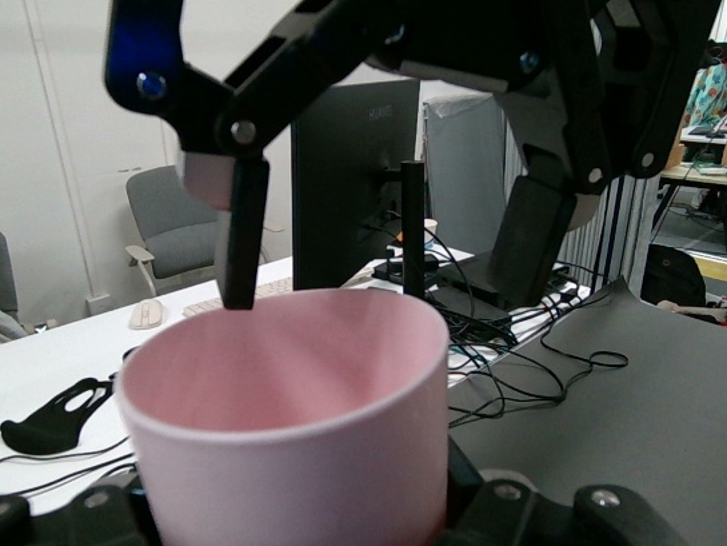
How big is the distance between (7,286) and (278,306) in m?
1.595

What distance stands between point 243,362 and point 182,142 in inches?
2.46

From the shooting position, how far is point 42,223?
1.937 m

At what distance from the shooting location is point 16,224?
1879mm

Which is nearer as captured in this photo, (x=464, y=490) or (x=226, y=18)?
(x=464, y=490)

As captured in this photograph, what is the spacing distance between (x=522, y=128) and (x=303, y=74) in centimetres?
8.7

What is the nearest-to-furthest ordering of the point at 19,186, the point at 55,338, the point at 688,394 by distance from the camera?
the point at 688,394, the point at 55,338, the point at 19,186

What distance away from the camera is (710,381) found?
2.750 feet

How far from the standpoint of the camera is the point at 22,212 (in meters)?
1.882

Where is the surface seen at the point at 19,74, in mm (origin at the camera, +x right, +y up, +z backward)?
(-1207, 697, -1757)

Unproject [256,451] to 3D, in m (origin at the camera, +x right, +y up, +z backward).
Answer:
(-0.018, -0.030, -0.086)

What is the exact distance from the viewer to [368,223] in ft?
3.040

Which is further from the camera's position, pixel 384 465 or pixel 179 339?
pixel 179 339

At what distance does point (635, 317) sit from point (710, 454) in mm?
407

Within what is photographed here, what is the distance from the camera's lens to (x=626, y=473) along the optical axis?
2.149ft

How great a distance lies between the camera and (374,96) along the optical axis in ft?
2.828

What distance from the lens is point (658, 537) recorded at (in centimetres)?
9.6

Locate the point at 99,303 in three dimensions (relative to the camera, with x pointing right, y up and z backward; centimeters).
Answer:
(-111.9, -13.0, -215.8)

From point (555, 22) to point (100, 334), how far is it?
1.086 m

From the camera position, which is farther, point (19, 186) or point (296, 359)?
point (19, 186)

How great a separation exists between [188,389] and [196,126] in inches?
2.61

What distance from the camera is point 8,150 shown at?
1798 mm

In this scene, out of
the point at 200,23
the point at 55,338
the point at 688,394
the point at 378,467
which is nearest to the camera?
the point at 378,467
